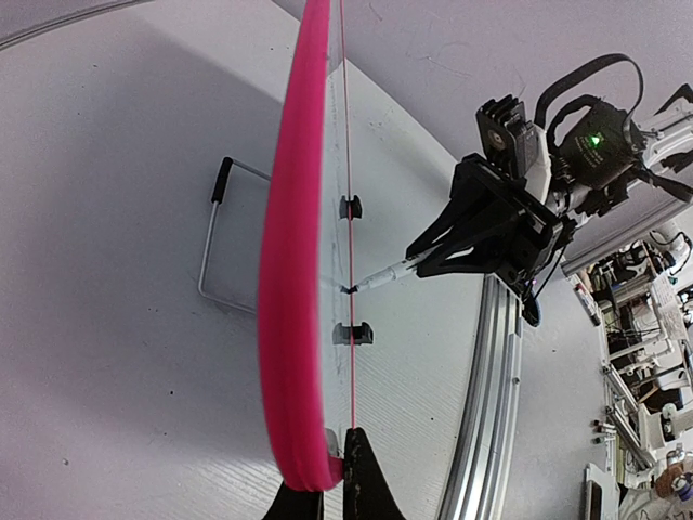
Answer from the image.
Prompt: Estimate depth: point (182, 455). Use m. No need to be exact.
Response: about 0.22 metres

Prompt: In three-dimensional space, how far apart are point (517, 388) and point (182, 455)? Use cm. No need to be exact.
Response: about 45 centimetres

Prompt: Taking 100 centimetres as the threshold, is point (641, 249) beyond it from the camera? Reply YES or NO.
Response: YES

